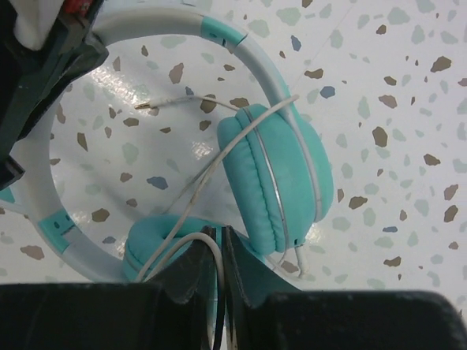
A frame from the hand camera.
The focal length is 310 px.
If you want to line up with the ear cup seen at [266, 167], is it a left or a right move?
That's right.
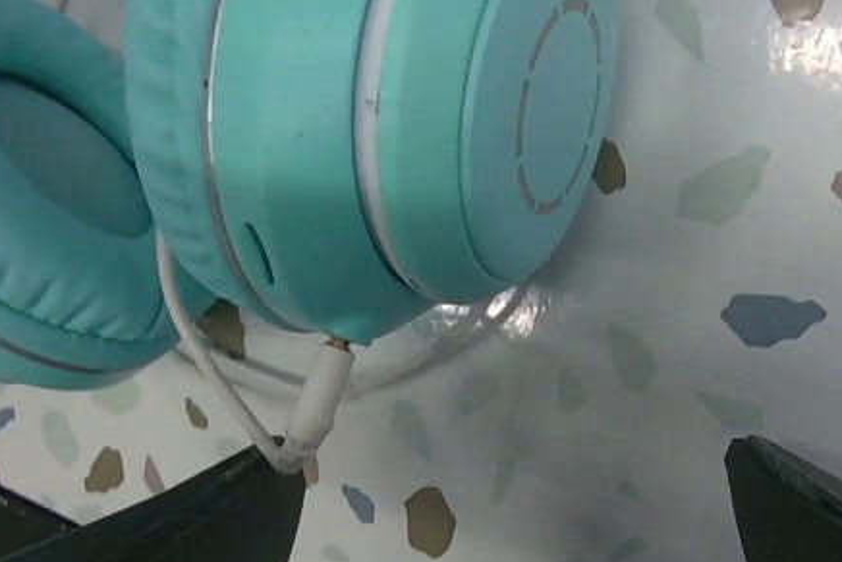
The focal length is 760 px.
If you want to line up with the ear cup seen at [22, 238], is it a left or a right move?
That's left.
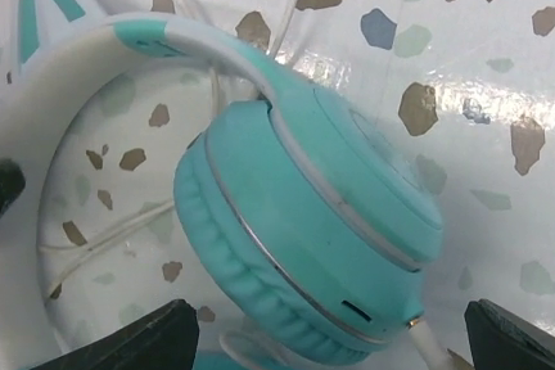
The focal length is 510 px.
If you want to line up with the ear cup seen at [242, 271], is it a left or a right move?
That's left.
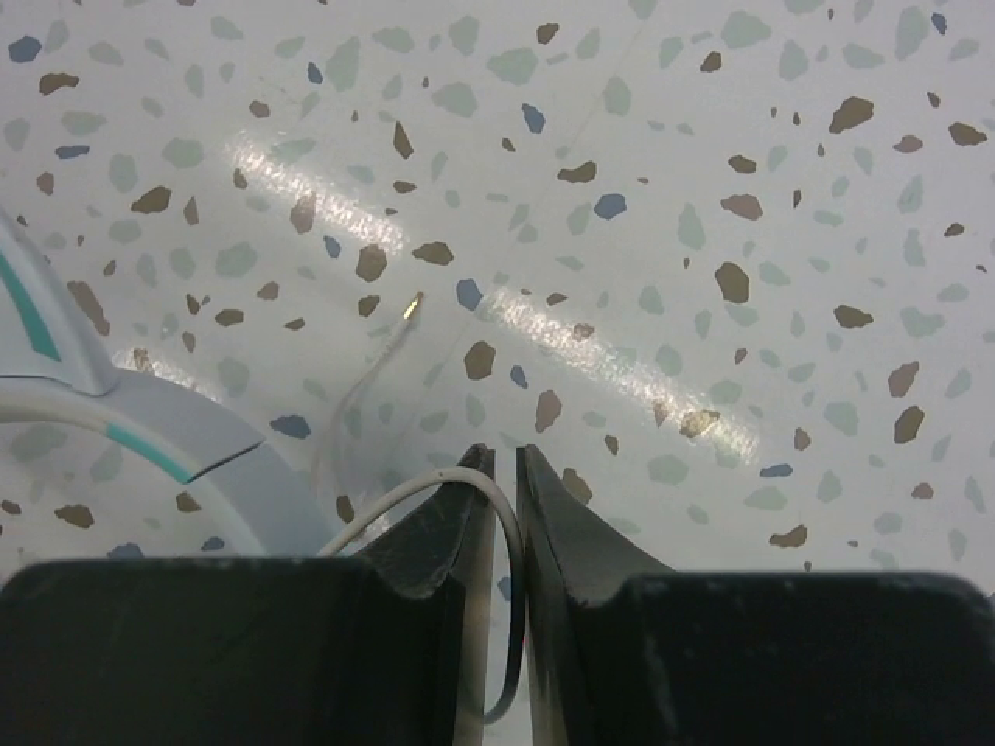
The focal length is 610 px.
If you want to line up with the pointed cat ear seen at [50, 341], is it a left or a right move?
That's left.
